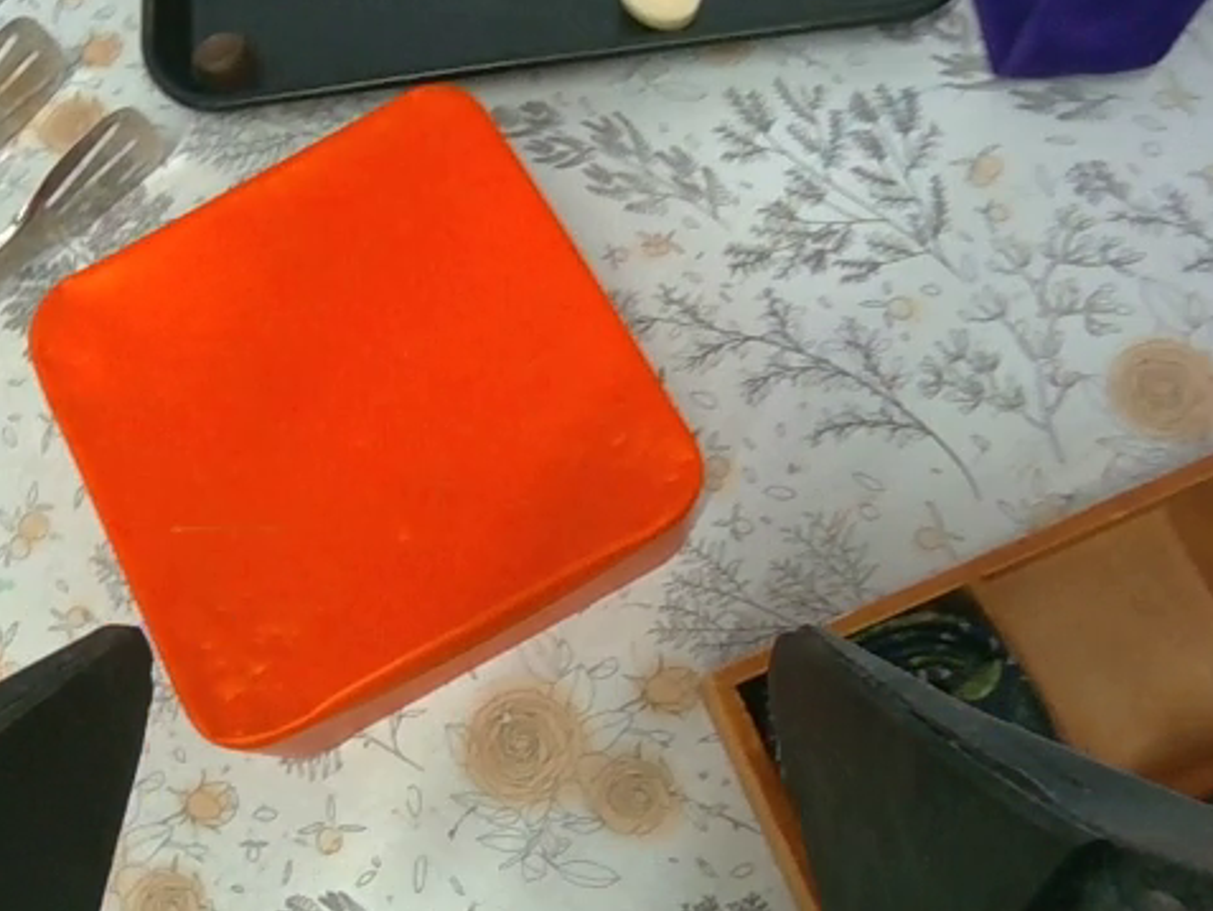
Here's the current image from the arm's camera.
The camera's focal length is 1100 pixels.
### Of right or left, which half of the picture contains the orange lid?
left

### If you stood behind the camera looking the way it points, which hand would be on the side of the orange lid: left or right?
left

